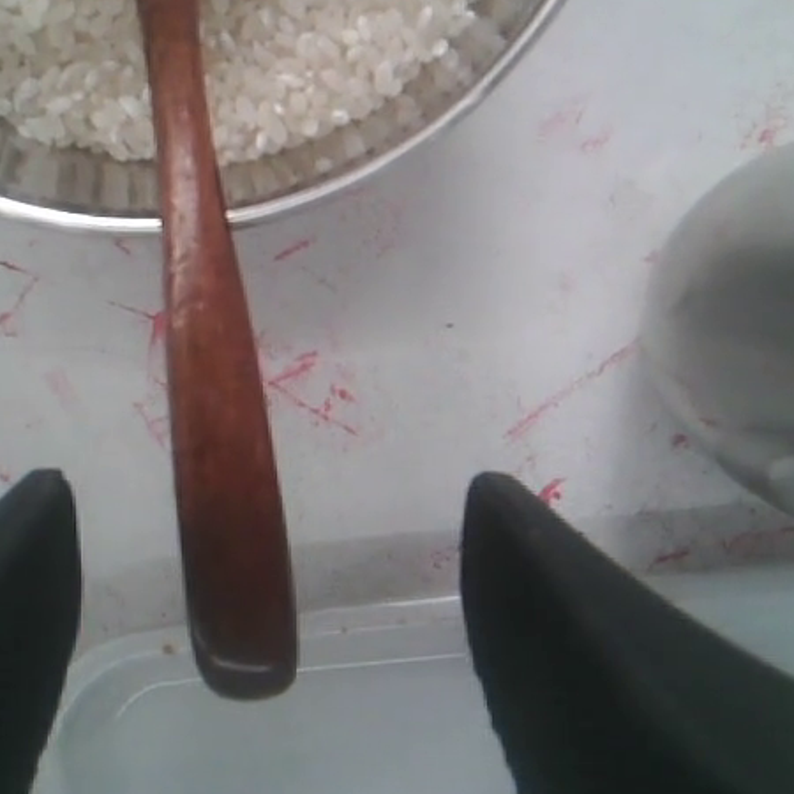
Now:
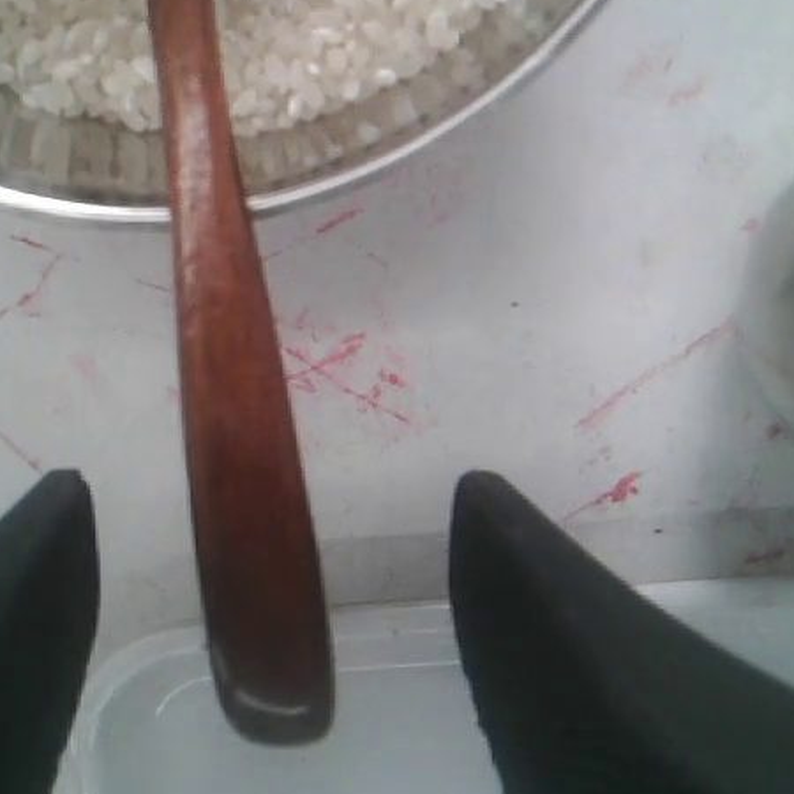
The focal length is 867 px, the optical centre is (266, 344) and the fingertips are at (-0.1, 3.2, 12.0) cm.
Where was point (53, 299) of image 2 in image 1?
[29, 319]
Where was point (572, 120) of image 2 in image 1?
[496, 164]
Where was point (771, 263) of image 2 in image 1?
[669, 288]
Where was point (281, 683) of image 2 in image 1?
[251, 645]
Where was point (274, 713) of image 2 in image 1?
[244, 671]
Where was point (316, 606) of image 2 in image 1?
[283, 576]
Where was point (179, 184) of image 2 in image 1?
[169, 197]
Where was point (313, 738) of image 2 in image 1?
[277, 692]
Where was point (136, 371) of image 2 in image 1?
[106, 388]
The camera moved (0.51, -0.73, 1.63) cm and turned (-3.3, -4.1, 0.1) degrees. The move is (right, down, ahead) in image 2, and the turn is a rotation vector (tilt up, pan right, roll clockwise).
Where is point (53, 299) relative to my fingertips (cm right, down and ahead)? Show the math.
In image 1: (29, 319)
Lens distortion: small
Without the rotation = (29, 319) rotated by (3.3, 4.1, -0.1) degrees = (94, 270)
Parallax in x = 94 - 53 = 41 px
Pixels from centre = 94 - 266 = -172 px
Depth = (focal length * move right - pixels from centre * move ahead) / parallax = (867 * 0.51 - (-172) * 1.63) / 41 = (442.17 - (-280.36)) / 41 = 722.53 / 41 = 17.6 cm
Right of the camera = (x - centre x) * depth / focal length = (53 - 266) * 17.6 / 867 = -4.3 cm
Down from the camera = (y - centre y) * depth / focal length = (299 - 344) * 17.6 / 867 = -0.9 cm
From the fingertips = (right, down, depth) - fingertips = (-4.3, -0.9, 17.6) - (-0.1, 3.2, 12.0) = (-4.2, -4.1, 5.6) cm
Is that point where the fingertips would close? no
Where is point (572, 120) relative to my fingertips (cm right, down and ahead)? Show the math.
In image 1: (496, 164)
Lens distortion: small
Without the rotation = (496, 164) rotated by (3.3, 4.1, -0.1) degrees = (567, 106)
Parallax in y = 106 - 120 = -14 px
Pixels from centre = 106 - 344 = -238 px
Depth = (focal length * move down - pixels from centre * move ahead) / parallax = (867 * (-0.73) - (-238) * 1.63) / (-14) = (-632.91 - (-387.94)) / (-14) = -244.97 / (-14) = 17.5 cm
Right of the camera = (x - centre x) * depth / focal length = (572 - 266) * 17.5 / 867 = 6.2 cm
Down from the camera = (y - centre y) * depth / focal length = (120 - 344) * 17.5 / 867 = -4.5 cm
From the fingertips = (right, down, depth) - fingertips = (6.2, -4.5, 17.5) - (-0.1, 3.2, 12.0) = (6.3, -7.7, 5.5) cm
Is that point where the fingertips would close? no
